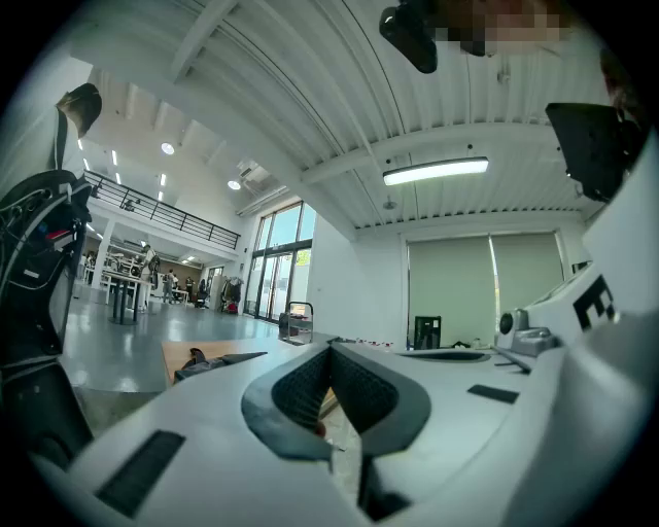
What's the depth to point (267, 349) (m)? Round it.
That's 1.14 m.

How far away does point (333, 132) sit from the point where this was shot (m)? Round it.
Roughly 1.39 m.

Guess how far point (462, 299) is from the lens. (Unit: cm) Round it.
Estimated at 232 cm.

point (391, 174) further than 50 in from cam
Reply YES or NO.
YES.

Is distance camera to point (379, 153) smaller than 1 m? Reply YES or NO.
NO.

